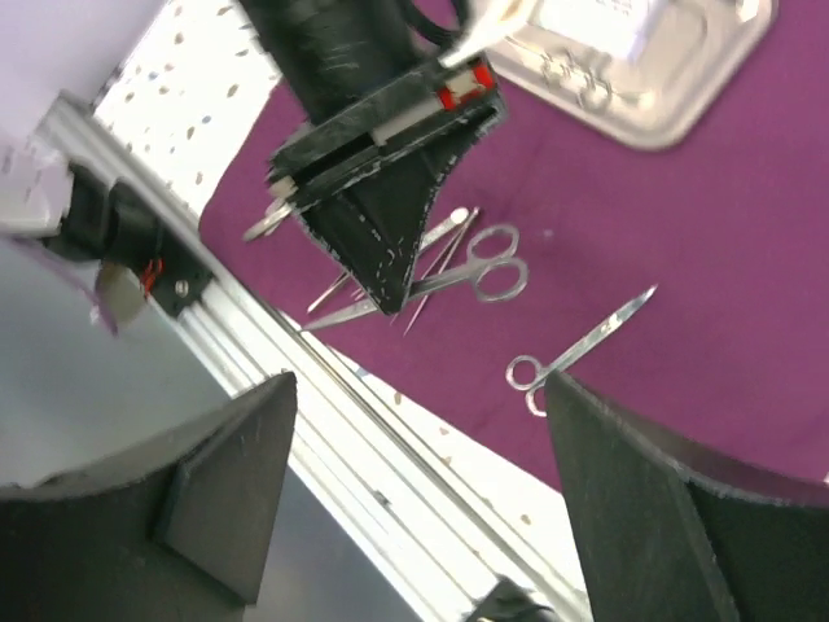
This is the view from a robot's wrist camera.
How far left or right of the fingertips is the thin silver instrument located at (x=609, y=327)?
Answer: right by 14.9 cm
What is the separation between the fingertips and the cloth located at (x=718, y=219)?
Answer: 34.8 cm
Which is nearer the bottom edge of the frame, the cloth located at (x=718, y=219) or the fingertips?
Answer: the fingertips
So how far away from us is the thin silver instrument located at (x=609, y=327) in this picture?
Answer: 40.7 cm
